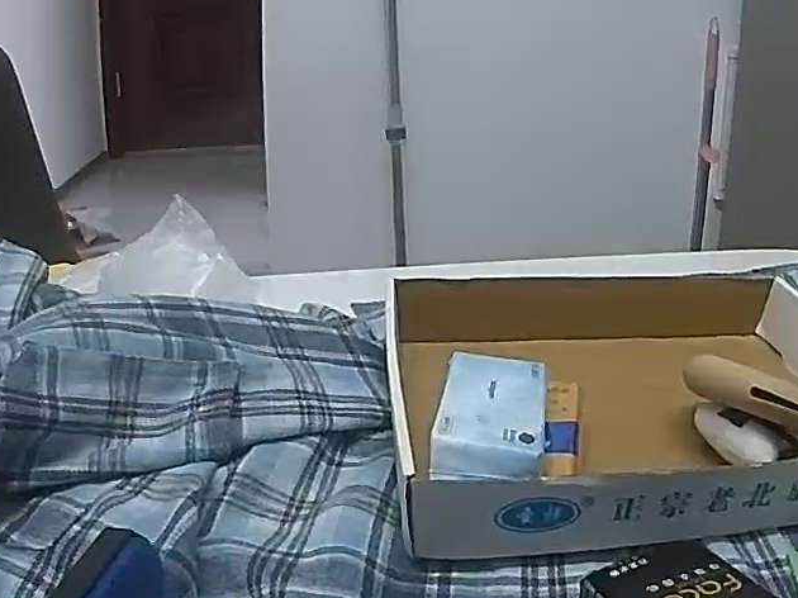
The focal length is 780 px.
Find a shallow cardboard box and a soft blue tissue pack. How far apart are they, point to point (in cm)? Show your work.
Shallow cardboard box: pixel (620, 336), depth ≈ 46.3 cm
Soft blue tissue pack: pixel (493, 399), depth ≈ 30.8 cm
Offset in the image plane ≈ 7.9 cm
Depth offset = 46.3 - 30.8 = 15.5 cm
Distance = sqrt(offset in the image plane^2 + depth offset^2) = sqrt(7.9^2 + 15.5^2) = 17.4 cm
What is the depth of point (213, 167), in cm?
370.7
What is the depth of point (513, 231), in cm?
160.3
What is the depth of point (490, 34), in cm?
144.1
